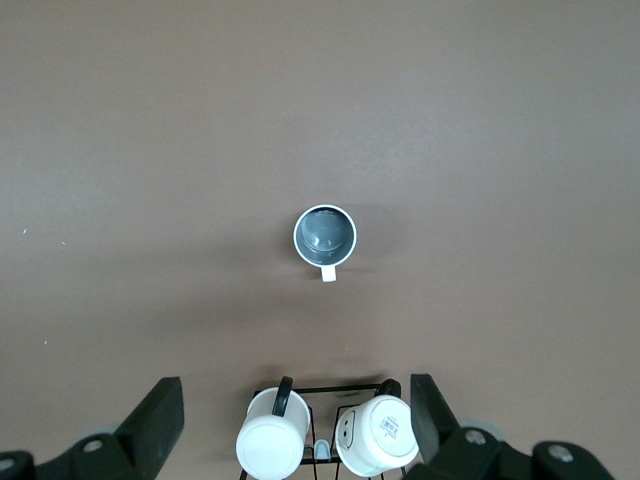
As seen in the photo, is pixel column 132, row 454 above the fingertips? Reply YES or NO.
NO

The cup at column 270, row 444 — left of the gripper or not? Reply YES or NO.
YES

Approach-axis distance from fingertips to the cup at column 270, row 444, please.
Approx. 29.8 centimeters

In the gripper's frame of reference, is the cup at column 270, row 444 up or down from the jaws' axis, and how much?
23.3 centimeters down

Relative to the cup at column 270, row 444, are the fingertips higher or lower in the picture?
Higher

